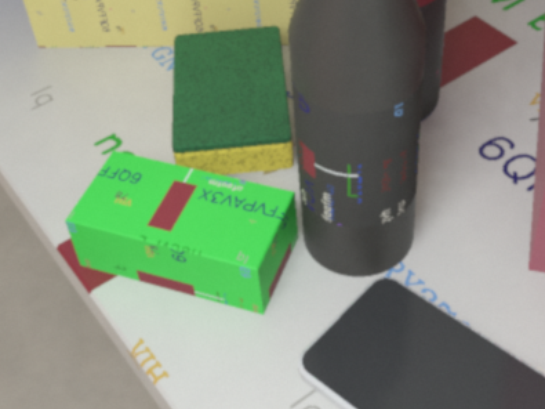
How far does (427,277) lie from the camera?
0.467 metres

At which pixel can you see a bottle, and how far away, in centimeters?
(356, 57), 36.4 centimeters

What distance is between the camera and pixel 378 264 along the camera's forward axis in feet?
1.522

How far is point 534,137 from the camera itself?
20.77 inches

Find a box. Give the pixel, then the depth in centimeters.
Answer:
(185, 230), 44.9 centimeters

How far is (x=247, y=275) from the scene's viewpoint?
43.7 cm

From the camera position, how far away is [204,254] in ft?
1.438

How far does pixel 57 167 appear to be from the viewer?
1.770ft

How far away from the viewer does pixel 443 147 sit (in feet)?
1.731

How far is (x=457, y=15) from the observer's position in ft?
2.002
